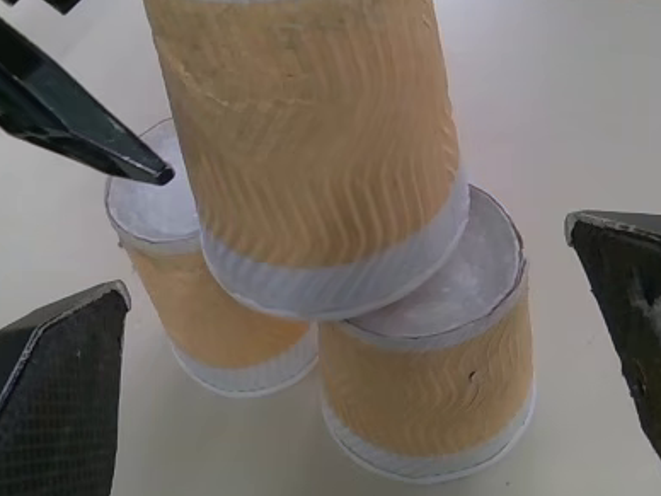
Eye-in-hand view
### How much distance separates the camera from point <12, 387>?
~67 mm

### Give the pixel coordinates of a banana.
not visible

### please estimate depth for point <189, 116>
~125 mm

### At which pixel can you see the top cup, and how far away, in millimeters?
<305, 84>, 113 mm

